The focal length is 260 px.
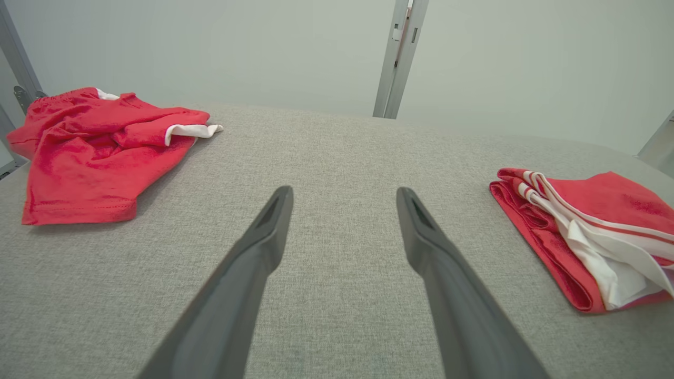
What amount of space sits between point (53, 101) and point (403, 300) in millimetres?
446

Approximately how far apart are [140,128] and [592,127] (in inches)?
48.14

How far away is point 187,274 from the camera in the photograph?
0.607 feet

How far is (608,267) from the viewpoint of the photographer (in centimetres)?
20.7

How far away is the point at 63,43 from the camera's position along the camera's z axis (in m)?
0.636

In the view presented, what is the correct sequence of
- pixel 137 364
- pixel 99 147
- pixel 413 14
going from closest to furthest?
pixel 137 364
pixel 99 147
pixel 413 14

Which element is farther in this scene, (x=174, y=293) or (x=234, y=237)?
(x=234, y=237)

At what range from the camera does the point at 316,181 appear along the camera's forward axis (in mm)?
279

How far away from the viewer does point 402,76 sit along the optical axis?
0.723 metres

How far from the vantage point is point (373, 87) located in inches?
29.05

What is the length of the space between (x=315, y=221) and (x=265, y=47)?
0.608 metres

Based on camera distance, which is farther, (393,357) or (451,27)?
(451,27)

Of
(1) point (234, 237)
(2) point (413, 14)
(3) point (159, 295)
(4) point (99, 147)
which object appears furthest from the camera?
(2) point (413, 14)

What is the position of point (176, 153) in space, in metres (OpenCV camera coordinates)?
(-0.171, -0.029, 0.269)

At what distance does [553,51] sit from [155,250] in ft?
3.254

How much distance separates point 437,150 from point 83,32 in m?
0.910

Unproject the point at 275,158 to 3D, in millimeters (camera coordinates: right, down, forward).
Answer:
(-72, -27, 305)

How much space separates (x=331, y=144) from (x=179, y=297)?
24.1cm

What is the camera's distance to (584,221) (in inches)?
8.81

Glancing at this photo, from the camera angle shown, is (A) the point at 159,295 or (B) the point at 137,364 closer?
(B) the point at 137,364

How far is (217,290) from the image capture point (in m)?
0.062

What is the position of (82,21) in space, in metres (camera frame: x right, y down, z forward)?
(-0.648, -0.408, 0.611)

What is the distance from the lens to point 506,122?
2.659 ft
